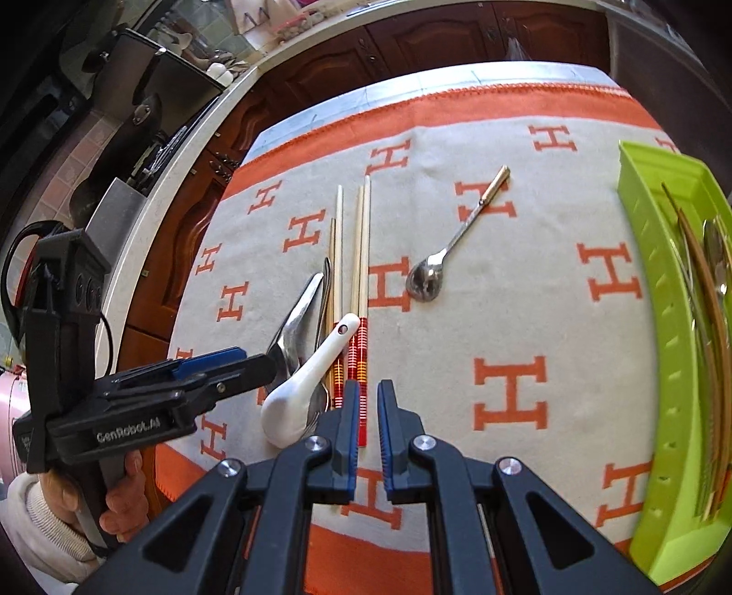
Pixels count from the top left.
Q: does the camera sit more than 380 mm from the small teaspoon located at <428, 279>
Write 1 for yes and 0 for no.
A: 0
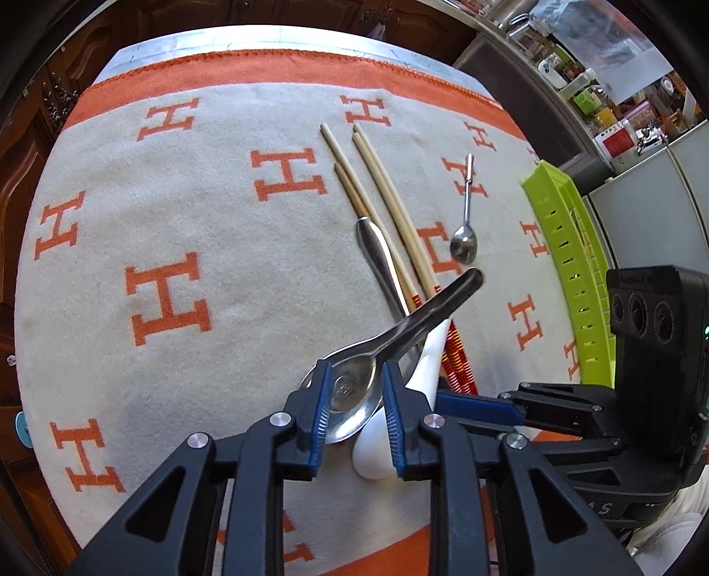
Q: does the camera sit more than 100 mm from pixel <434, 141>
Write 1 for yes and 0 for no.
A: 1
